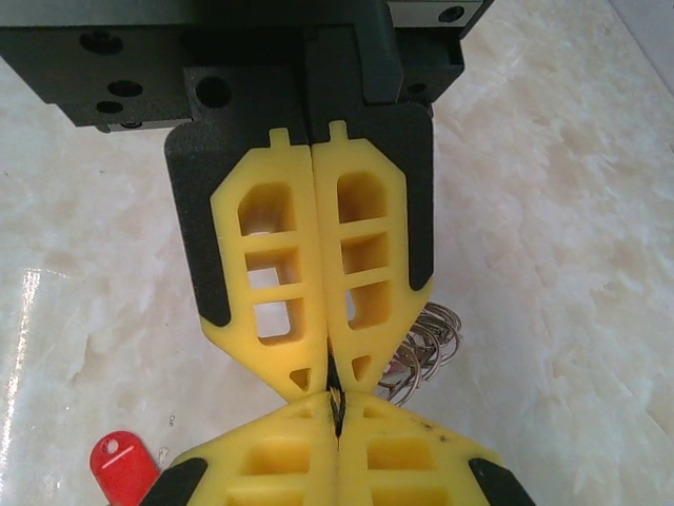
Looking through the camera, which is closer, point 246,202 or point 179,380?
point 246,202

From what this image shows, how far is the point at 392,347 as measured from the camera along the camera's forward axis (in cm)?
9.5

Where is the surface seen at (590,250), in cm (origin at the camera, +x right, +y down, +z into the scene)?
(21.4, -0.6, 34.7)

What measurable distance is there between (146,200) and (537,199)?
12.22 inches

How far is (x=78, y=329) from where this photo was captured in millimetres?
217

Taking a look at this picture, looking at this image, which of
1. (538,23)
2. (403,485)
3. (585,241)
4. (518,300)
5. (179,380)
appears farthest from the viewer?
(538,23)

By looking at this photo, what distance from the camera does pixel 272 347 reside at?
0.283ft

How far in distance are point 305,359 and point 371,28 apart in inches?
2.67

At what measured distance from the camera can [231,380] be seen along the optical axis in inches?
8.90

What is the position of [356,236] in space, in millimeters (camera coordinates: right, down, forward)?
(4, -4, 86)

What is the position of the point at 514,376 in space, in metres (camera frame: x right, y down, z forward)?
(0.118, 0.079, 0.274)

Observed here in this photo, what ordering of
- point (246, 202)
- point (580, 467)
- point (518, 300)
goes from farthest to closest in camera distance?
1. point (518, 300)
2. point (580, 467)
3. point (246, 202)

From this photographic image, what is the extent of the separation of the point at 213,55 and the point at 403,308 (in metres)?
0.065

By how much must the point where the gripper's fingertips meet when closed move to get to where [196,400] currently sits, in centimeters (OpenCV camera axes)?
(-7.5, 4.0, 12.4)

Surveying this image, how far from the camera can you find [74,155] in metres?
0.260

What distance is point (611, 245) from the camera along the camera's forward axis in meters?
0.358

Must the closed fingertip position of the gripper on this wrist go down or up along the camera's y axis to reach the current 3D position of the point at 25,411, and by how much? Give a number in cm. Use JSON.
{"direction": "down", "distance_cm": 3.8}

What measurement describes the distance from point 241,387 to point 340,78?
7.40 inches

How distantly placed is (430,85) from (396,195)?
0.151ft

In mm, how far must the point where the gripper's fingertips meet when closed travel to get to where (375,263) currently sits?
35

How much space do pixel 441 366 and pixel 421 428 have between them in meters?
0.201

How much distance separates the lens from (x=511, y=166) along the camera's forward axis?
1.210 ft

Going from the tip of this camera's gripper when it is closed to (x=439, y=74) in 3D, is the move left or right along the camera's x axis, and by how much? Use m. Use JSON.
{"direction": "right", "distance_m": 0.026}

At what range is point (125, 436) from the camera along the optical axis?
20.0cm

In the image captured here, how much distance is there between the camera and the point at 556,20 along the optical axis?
52.0 centimetres

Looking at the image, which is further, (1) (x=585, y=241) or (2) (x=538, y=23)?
(2) (x=538, y=23)
